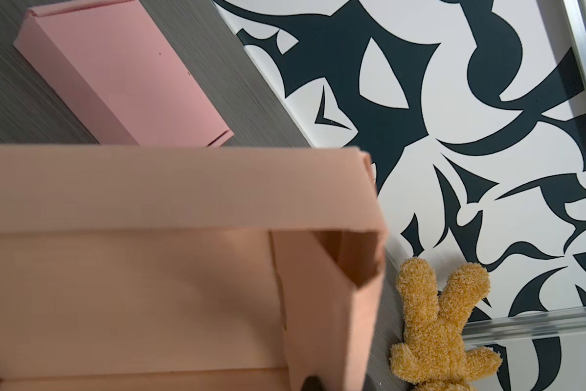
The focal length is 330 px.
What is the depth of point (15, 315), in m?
0.12
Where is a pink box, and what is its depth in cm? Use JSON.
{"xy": [94, 45], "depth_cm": 28.0}
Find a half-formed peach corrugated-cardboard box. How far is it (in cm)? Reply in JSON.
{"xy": [103, 321], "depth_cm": 12.6}
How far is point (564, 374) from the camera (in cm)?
64.7
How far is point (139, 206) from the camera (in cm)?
6.1
